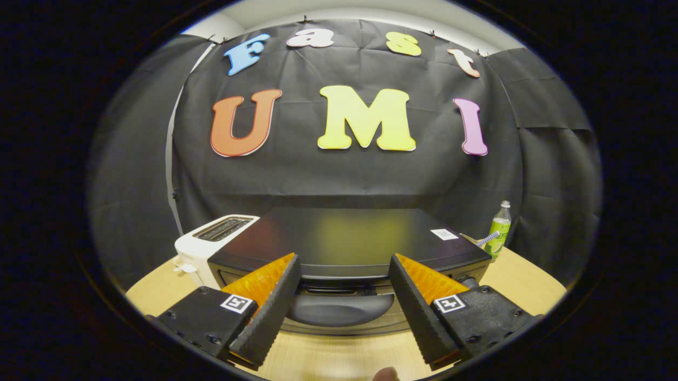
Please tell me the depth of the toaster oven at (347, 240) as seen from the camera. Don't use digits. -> two hundred fifteen millimetres
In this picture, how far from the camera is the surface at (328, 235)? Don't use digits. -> two hundred twenty-eight millimetres
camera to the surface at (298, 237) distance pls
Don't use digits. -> two hundred twenty millimetres
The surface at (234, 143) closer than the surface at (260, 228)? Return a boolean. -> false
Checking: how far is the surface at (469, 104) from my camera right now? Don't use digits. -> five hundred thirty-nine millimetres
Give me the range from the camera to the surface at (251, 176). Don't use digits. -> five hundred sixty-seven millimetres
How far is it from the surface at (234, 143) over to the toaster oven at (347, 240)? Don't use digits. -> five hundred ninety-eight millimetres
